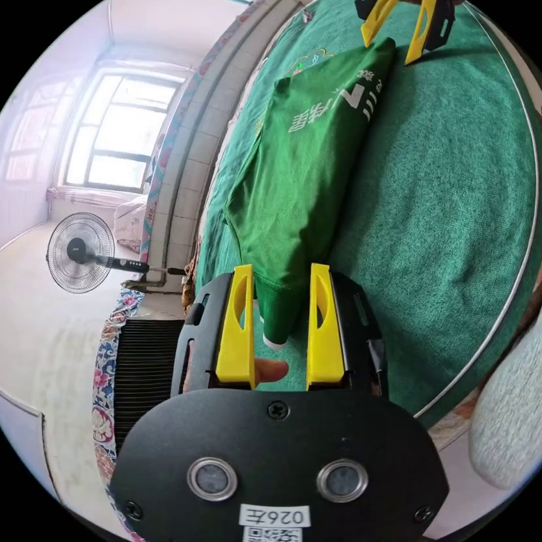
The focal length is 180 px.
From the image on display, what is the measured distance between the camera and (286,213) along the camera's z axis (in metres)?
0.214

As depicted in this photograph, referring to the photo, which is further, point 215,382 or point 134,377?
point 134,377

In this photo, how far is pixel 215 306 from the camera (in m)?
0.091

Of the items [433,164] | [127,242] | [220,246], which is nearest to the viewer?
[433,164]

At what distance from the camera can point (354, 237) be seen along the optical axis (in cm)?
16.0

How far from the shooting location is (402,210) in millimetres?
120

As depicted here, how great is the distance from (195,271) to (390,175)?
789mm

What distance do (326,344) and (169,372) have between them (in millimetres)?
1052

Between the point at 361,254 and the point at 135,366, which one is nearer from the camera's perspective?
the point at 361,254

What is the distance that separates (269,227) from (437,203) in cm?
19.9

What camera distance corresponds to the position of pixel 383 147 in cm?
13.1

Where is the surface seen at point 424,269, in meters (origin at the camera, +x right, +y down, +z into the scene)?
(0.111, -0.001, 0.104)

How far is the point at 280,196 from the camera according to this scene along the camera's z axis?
245mm

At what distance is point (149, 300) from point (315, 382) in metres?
1.684

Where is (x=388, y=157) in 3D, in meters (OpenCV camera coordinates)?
(0.107, -0.106, 0.128)

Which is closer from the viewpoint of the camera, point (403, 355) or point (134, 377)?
point (403, 355)

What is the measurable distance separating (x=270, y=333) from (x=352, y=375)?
157 millimetres

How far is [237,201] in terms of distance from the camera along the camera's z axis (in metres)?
0.353

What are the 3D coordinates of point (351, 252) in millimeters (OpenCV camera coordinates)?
(76, -17, 162)

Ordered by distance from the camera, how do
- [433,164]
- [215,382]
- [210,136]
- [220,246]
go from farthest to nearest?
[210,136]
[220,246]
[433,164]
[215,382]

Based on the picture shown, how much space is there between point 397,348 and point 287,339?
0.129 metres

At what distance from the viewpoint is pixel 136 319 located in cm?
101.7

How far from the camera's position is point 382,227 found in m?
0.136
